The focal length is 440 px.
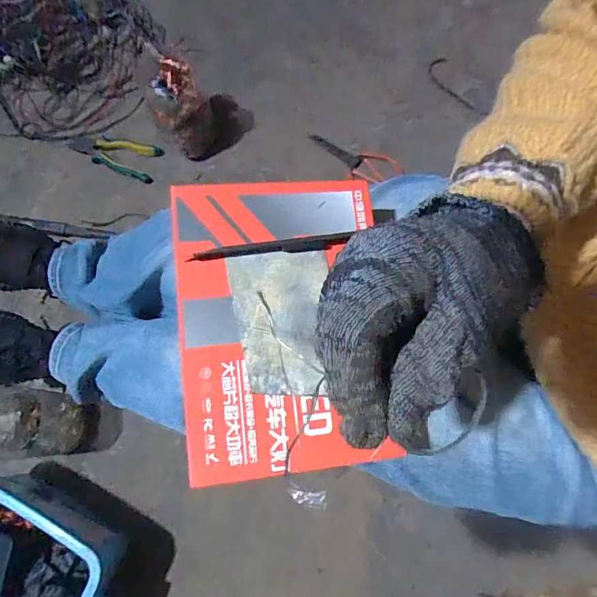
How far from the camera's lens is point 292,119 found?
85.3 cm

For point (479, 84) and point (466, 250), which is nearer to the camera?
point (466, 250)

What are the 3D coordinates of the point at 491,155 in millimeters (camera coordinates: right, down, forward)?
(106, -79, 240)

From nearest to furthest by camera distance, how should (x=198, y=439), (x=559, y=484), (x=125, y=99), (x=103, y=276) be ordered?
(x=198, y=439), (x=559, y=484), (x=103, y=276), (x=125, y=99)

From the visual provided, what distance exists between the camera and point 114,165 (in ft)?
2.689

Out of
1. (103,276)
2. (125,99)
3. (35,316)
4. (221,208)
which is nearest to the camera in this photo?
(221,208)

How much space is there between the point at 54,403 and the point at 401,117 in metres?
0.811

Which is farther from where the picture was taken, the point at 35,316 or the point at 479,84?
the point at 479,84

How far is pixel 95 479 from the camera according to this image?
0.705 metres

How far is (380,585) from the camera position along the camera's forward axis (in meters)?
0.700

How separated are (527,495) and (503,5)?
40.76 inches

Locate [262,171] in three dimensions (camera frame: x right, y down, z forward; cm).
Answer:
(-6.9, -24.0, 82.3)

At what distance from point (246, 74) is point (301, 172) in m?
0.220

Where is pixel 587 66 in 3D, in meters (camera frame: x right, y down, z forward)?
(0.174, -0.140, 0.263)

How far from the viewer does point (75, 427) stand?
68.5 cm

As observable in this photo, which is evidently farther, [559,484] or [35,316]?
[35,316]

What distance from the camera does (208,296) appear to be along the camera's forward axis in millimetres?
308

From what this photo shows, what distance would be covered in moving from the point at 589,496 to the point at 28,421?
0.746 m

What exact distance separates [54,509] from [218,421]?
51.8 centimetres

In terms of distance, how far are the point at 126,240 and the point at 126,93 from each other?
46.7 cm

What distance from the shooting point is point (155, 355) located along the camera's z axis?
406 mm

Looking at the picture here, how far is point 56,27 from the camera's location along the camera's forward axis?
0.837 m

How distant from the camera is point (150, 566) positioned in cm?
68.1
